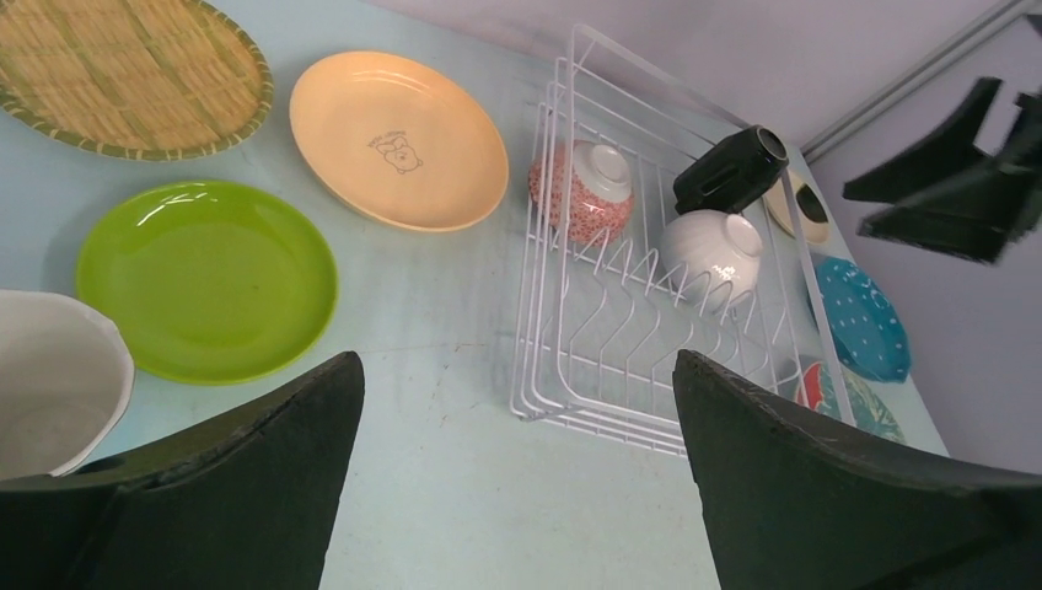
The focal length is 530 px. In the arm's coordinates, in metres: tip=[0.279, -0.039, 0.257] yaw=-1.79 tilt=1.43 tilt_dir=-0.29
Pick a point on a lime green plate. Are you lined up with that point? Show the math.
Lime green plate: pixel (208, 267)
Spot straight below the gripper: (343, 499)
Gap right in the picture ≈ -0.116 m
Gap up in the picture ≈ 0.140 m
Picture right, in the arm's axes = (cos(yaw), sin(yaw)) = (cos(-1.79), sin(-1.79)) = (-0.217, -0.976)
Picture up, in the arm's axes = (-sin(yaw), cos(yaw)) = (0.976, -0.217)
Move = gap right × picture right + gap up × picture up = -0.116 × (-0.217, -0.976) + 0.140 × (0.976, -0.217) = (0.162, 0.083) m
Target = tip + move = (0.279, -0.039) + (0.162, 0.083) = (0.441, 0.044) m
Distance to move = √(0.162² + 0.083²) = 0.182 m
Lined up (within 0.02 m)? 0.182 ≥ 0.02, so no
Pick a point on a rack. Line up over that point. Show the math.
Rack: pixel (610, 310)
Spot straight below the gripper: (343, 499)
Gap right in the picture ≈ 0.231 m
Gap up in the picture ≈ 0.200 m
Picture right, in the arm's axes = (cos(yaw), sin(yaw)) = (cos(-1.79), sin(-1.79)) = (-0.217, -0.976)
Picture up, in the arm's axes = (-sin(yaw), cos(yaw)) = (0.976, -0.217)
Move = gap right × picture right + gap up × picture up = 0.231 × (-0.217, -0.976) + 0.200 × (0.976, -0.217) = (0.145, -0.269) m
Target = tip + move = (0.279, -0.039) + (0.145, -0.269) = (0.424, -0.308) m
Distance to move = √(0.145² + (-0.269)²) = 0.306 m
Lined up before the move (within 0.02 m)? 0.306 ≥ 0.02, so no
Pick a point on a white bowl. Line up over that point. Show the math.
White bowl: pixel (710, 248)
Spot straight below the gripper: (343, 499)
Gap right in the picture ≈ 0.309 m
Gap up in the picture ≈ 0.254 m
Picture right, in the arm's axes = (cos(yaw), sin(yaw)) = (cos(-1.79), sin(-1.79)) = (-0.217, -0.976)
Picture up, in the arm's axes = (-sin(yaw), cos(yaw)) = (0.976, -0.217)
Move = gap right × picture right + gap up × picture up = 0.309 × (-0.217, -0.976) + 0.254 × (0.976, -0.217) = (0.181, -0.357) m
Target = tip + move = (0.279, -0.039) + (0.181, -0.357) = (0.460, -0.396) m
Distance to move = √(0.181² + (-0.357)²) = 0.400 m
Lined up before the move (within 0.02 m)? 0.400 ≥ 0.02, so no
